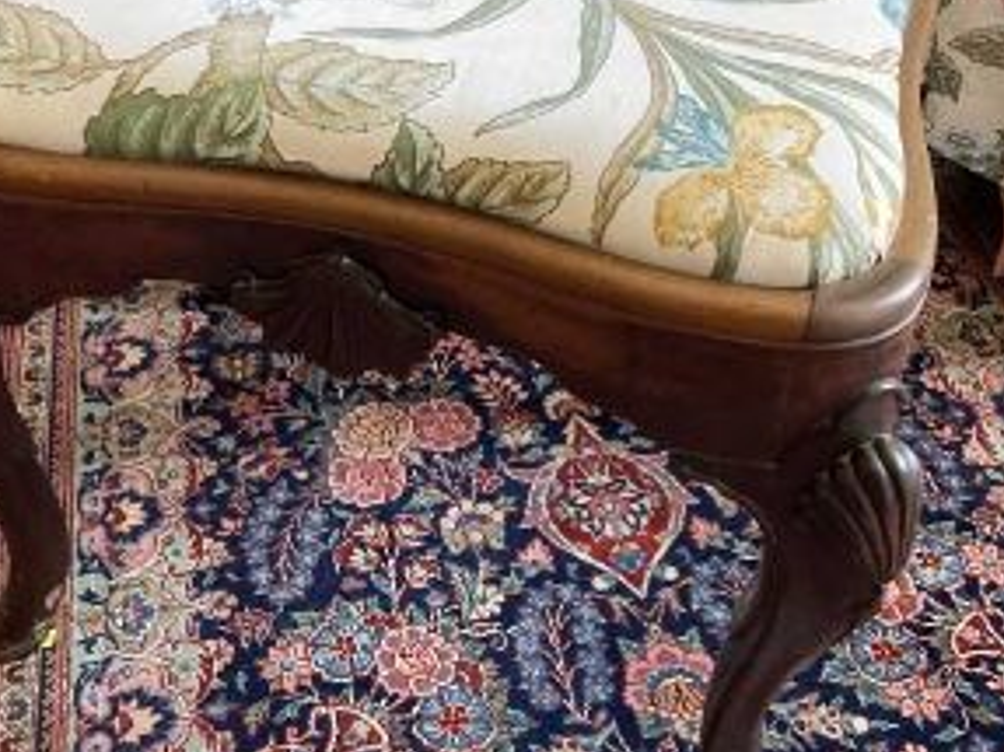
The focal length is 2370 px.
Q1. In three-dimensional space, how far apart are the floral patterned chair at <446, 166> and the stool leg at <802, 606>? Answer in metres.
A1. About 0.31 metres.

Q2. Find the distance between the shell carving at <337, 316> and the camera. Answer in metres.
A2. About 1.24 metres.

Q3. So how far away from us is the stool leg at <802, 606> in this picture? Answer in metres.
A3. About 1.28 metres.

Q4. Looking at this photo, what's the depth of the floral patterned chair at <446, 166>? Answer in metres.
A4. About 1.19 metres.

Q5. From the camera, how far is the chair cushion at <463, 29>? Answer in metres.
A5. About 1.24 metres.

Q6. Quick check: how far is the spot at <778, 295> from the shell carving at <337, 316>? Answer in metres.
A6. About 0.23 metres.

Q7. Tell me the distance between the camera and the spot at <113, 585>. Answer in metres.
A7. About 1.65 metres.

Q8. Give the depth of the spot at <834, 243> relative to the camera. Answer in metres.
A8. About 1.16 metres.

